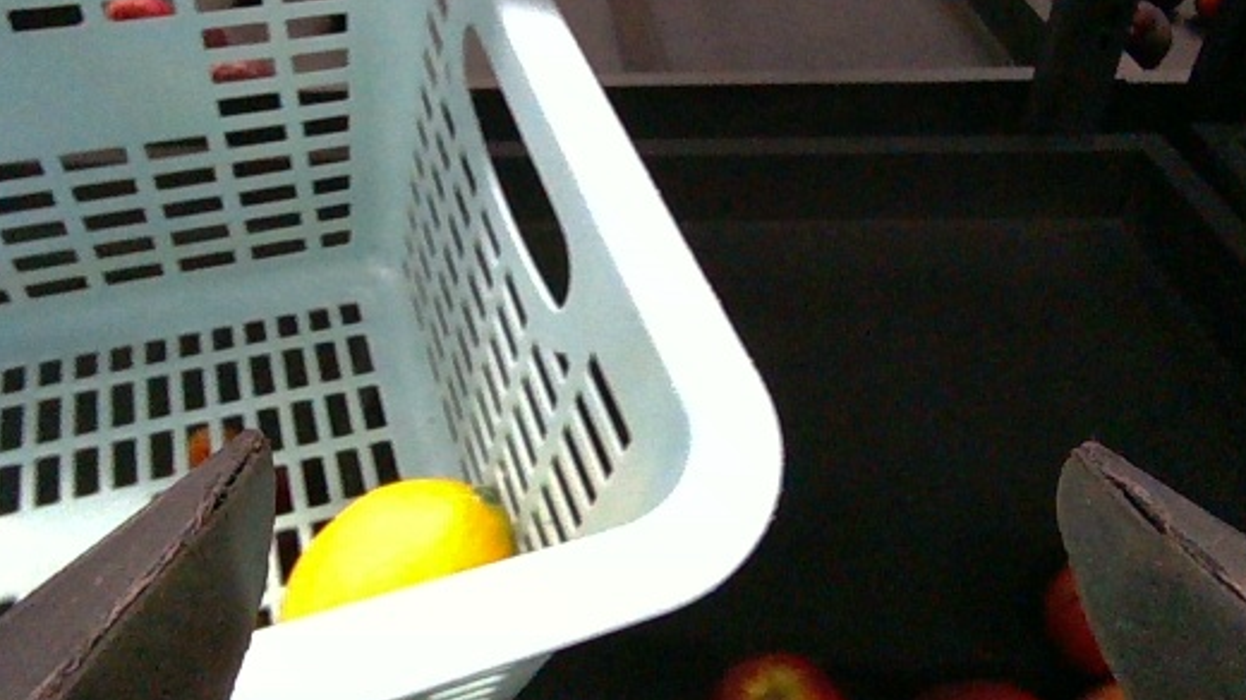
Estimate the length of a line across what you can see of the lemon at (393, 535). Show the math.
Real span ≈ 6.5 cm
Edges: (295, 564), (500, 505)
Span in pixels = √((500 − 295)² + (564 − 505)²) = 213 px
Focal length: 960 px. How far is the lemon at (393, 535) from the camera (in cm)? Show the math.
Depth = focal length × real span ÷ span in pixels = 960 × 6.5 ÷ 213 = 29.3 cm
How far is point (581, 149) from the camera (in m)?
0.23
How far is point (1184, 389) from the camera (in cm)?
66.2
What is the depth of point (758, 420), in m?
0.18
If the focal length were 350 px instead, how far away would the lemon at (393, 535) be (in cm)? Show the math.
Depth = focal length × real span ÷ span in pixels = 350 × 6.5 ÷ 213 = 10.7 cm
